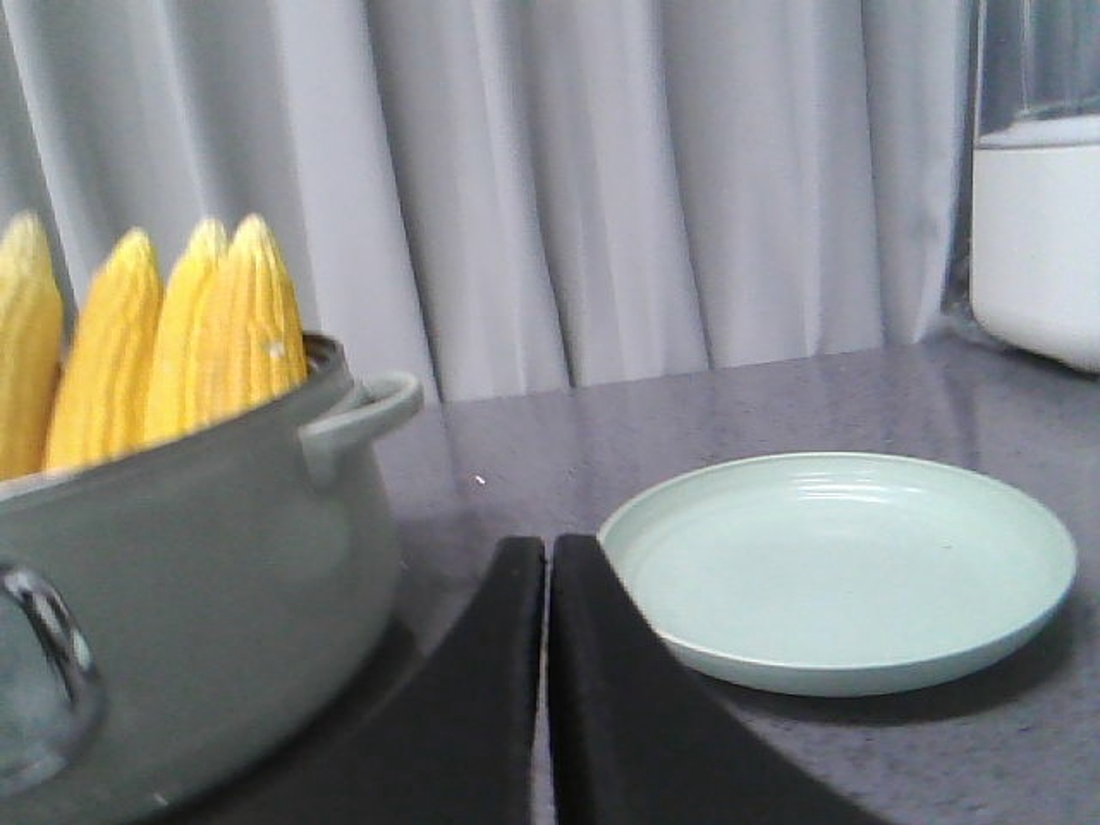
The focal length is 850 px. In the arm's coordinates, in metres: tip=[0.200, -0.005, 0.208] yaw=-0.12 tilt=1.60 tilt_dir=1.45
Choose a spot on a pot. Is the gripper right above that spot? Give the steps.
Pot: at (191, 550)
Where the gripper would land: below the picture
Offset right in the picture ~ -0.127 m
Offset up in the picture ~ 0.154 m
Picture right, in the arm's axes = (cos(yaw), sin(yaw)) = (cos(-0.12), sin(-0.12)) = (0.993, -0.120)
Picture up, in the arm's axes = (-sin(yaw), cos(yaw)) = (0.120, 0.993)
Move = offset right * picture right + offset up * picture up = -0.127 * (0.993, -0.120) + 0.154 * (0.120, 0.993) = (-0.108, 0.168) m
Goal = tip + move = (0.200, -0.005) + (-0.108, 0.168) = (0.092, 0.163) m
Length of the move = sqrt((-0.108)**2 + 0.168**2) = 0.200 m
Lined up (within 0.02 m)? 0.200 >= 0.02, so no
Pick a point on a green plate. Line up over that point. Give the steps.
Green plate: at (843, 568)
Where the gripper would land: below the picture
Offset right in the picture ~ 0.121 m
Offset up in the picture ~ 0.239 m
Picture right, in the arm's axes = (cos(yaw), sin(yaw)) = (cos(-0.12), sin(-0.12)) = (0.993, -0.120)
Picture up, in the arm's axes = (-sin(yaw), cos(yaw)) = (0.120, 0.993)
Move = offset right * picture right + offset up * picture up = 0.121 * (0.993, -0.120) + 0.239 * (0.120, 0.993) = (0.149, 0.223) m
Goal = tip + move = (0.200, -0.005) + (0.149, 0.223) = (0.349, 0.218) m
Length of the move = sqrt(0.149**2 + 0.223**2) = 0.268 m
Lined up already (within 0.02 m)? 0.268 >= 0.02, so no
